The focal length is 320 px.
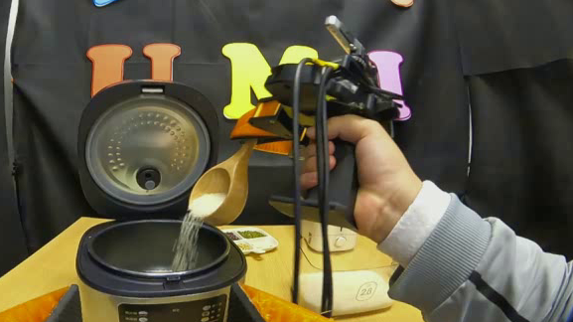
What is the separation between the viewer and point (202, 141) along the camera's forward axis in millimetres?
467

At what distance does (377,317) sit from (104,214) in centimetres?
48.3

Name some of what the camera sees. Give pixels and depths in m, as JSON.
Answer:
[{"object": "open rice cooker", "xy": [160, 284], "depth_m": 0.285}, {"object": "lid", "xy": [148, 147], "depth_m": 0.439}]

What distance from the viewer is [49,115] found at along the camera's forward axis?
0.742m

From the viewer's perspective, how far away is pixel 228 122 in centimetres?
93.9

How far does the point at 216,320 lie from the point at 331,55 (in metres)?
0.947

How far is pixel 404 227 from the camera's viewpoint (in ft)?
0.769

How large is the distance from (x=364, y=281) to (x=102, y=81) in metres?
0.905

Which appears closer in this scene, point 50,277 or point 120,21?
point 50,277

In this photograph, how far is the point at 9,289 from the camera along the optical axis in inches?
12.89

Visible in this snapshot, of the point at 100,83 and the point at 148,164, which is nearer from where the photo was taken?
the point at 148,164

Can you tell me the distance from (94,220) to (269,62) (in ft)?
2.523

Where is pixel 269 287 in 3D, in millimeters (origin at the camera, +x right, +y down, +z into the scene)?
(-15, 256, 534)

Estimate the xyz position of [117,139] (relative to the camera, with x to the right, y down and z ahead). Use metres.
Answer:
(-0.237, -0.035, 0.402)

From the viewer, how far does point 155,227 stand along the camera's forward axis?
442 millimetres

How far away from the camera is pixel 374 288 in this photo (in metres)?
0.484

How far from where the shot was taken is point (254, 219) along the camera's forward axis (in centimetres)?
97.6

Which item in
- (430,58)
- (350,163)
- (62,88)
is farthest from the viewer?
(430,58)
